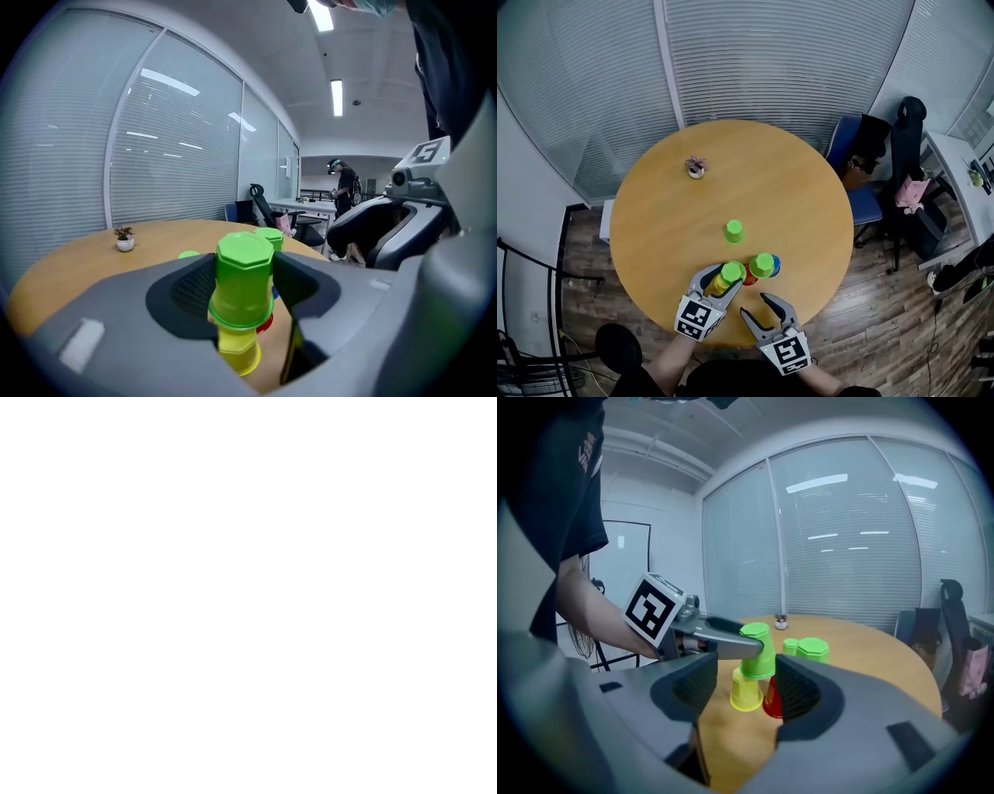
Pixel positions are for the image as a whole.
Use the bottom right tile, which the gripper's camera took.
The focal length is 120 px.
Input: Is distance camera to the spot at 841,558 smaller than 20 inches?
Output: No.
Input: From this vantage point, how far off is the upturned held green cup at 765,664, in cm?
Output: 17 centimeters, roughly.
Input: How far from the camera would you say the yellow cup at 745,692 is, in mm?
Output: It's 184 millimeters away.
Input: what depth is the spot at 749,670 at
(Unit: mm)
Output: The camera is 171 millimeters from the spot at 749,670.
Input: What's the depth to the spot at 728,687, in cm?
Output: Close to 25 centimeters.
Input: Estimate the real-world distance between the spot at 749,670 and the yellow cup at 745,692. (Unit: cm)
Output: About 6 centimeters, straight-line.
